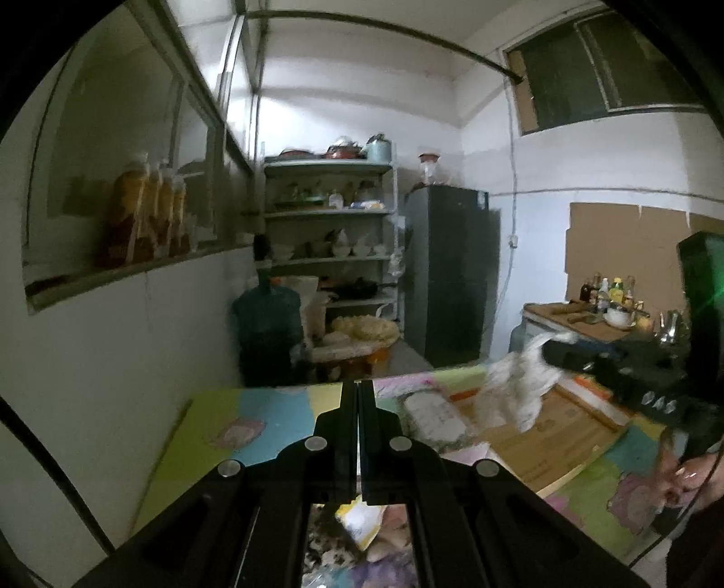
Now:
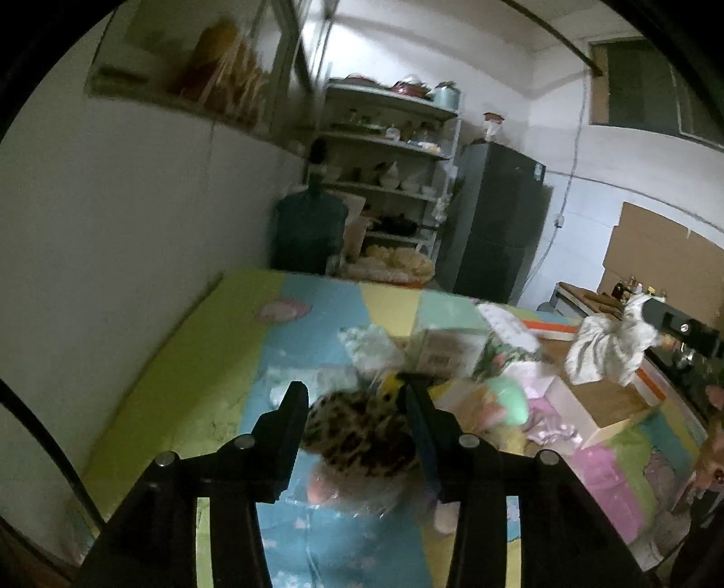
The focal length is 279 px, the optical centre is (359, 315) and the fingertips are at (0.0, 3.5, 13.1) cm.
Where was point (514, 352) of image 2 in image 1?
[436, 445]
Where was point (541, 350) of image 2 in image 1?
[466, 435]
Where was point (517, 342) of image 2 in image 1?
[439, 434]
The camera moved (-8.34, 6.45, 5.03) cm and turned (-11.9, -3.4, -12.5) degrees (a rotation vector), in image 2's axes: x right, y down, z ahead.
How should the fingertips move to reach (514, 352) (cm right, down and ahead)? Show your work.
Match in image 1: (436, 445)
Lens distortion: too large to triangulate
Depth ~ 24.6 cm
Right of the camera ~ 15.5 cm
Down from the camera ~ 3.7 cm
Offset = (right, down, depth) - fingertips = (15.5, 3.7, 24.6) - (0.0, 3.5, 13.1) = (15.5, 0.2, 11.5) cm
If I closed now, would that point be between the fingertips? no
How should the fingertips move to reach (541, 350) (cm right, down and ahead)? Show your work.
Match in image 1: (466, 435)
Lens distortion: too large to triangulate
Depth ~ 25.7 cm
Right of the camera ~ 20.1 cm
Down from the camera ~ 3.8 cm
Offset = (right, down, depth) - fingertips = (20.1, 3.8, 25.7) - (0.0, 3.5, 13.1) = (20.1, 0.3, 12.6) cm
If I closed now, would that point be between the fingertips? no
